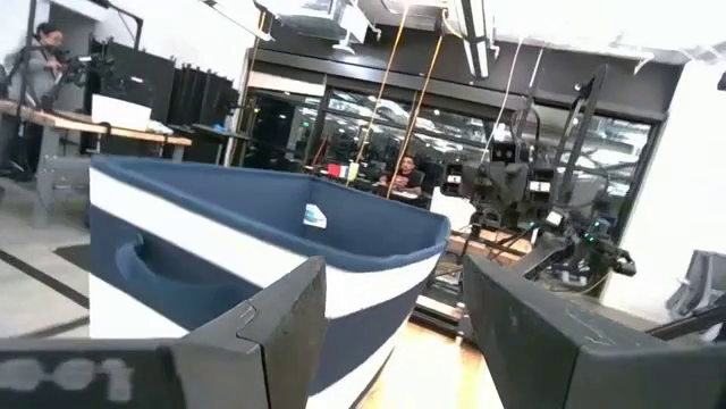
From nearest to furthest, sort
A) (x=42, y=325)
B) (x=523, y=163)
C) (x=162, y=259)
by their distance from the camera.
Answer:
(x=162, y=259) < (x=523, y=163) < (x=42, y=325)

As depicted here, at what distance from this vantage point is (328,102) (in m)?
5.589

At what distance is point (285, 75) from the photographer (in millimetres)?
5765

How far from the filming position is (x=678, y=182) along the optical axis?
4.070 metres

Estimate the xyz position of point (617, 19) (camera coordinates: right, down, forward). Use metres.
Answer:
(2.695, -2.017, 3.880)

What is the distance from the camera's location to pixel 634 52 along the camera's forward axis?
4.136 meters

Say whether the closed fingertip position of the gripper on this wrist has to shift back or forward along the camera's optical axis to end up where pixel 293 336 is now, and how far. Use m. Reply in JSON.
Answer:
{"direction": "back", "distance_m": 0.035}

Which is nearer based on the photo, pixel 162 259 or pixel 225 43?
pixel 162 259

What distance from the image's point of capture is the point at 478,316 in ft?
0.309

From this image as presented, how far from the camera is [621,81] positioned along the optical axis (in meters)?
4.285

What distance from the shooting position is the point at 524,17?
170.24 inches

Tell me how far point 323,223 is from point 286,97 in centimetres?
551.1

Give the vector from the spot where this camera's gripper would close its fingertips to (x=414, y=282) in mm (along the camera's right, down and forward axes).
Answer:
(35, 48, 230)

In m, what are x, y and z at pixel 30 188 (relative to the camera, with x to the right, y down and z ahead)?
(-2.780, -0.174, 3.014)

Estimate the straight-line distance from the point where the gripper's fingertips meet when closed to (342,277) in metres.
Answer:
0.121

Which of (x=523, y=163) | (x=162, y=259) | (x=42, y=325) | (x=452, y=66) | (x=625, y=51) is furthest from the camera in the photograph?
(x=452, y=66)

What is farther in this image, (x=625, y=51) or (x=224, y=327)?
(x=625, y=51)

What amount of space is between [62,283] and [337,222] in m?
2.337

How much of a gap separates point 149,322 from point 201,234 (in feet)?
0.321

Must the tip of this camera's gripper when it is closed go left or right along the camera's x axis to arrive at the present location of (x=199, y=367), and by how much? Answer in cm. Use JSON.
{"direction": "left", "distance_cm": 2.9}

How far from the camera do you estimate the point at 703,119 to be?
3957mm

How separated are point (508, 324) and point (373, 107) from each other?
5515mm

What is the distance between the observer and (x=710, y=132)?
3933mm

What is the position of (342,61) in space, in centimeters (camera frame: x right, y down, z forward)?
(-35.1, -220.8, 551.4)

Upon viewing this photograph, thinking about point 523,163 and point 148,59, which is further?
point 148,59

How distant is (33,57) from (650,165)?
6268 mm

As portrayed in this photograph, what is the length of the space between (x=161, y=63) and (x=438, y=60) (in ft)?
11.626
